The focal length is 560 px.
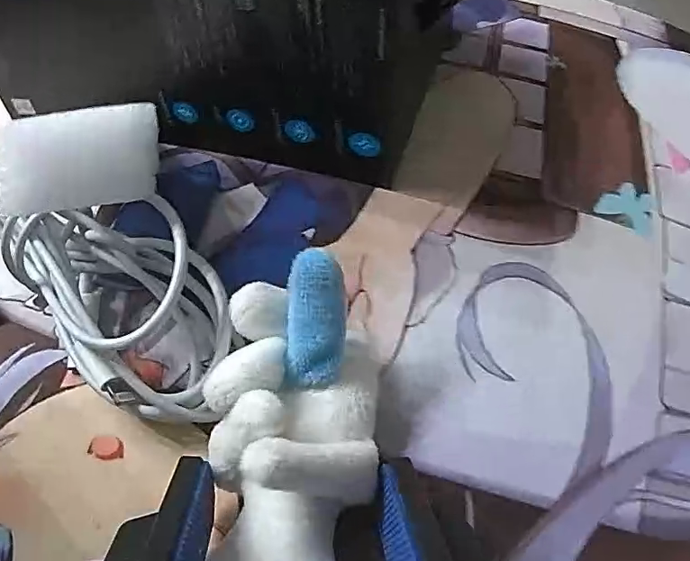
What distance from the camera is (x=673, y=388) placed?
0.463ft

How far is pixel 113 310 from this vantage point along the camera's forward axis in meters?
0.156

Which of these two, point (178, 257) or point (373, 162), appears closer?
point (178, 257)

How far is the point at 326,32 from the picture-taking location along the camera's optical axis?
136 millimetres

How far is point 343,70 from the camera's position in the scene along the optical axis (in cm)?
14.5

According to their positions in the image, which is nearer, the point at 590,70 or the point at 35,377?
the point at 35,377

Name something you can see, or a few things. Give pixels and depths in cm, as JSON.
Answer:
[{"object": "black box", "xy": [232, 75], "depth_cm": 15.8}]

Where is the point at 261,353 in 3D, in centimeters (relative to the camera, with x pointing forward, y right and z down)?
(12.0, -1.8, 1.6)

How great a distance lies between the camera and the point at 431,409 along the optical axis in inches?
5.47

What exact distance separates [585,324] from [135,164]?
0.131 metres

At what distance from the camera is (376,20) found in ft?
0.422

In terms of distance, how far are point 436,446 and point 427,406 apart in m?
0.011

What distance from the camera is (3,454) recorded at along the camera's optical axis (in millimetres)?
130

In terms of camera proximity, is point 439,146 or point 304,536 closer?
point 304,536

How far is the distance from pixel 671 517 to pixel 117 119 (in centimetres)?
17.7

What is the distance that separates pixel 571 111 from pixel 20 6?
21.1cm

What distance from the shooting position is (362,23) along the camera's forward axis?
131mm

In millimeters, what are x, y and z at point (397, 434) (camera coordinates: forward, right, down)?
(135, 14, 38)
